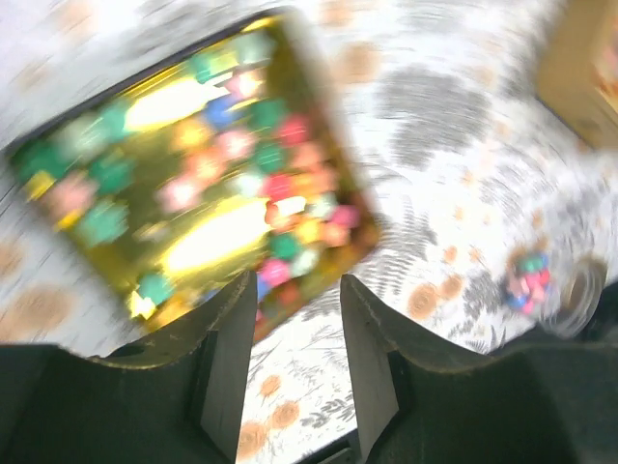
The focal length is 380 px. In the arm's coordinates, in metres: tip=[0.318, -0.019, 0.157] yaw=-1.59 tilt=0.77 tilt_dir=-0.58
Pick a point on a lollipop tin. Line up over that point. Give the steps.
Lollipop tin: at (200, 173)
Going straight down, the gripper lands at: (214, 220)
Offset right in the image ≈ -0.008 m
Offset up in the image ≈ 0.033 m
Image right, in the arm's axes = (cos(yaw), sin(yaw)) = (cos(-1.59), sin(-1.59)) = (-0.019, -1.000)
Image up, in the arm's axes = (-sin(yaw), cos(yaw)) = (1.000, -0.019)
Move = offset right × image right + offset up × image up = -0.008 × (-0.019, -1.000) + 0.033 × (1.000, -0.019) = (0.033, 0.007) m
Goal = tip + move = (0.318, -0.019) + (0.033, 0.007) = (0.351, -0.012) m
Length of the move = √(0.033² + 0.007²) = 0.034 m
Lined up before moving (within 0.02 m)? 0.034 ≥ 0.02, so no
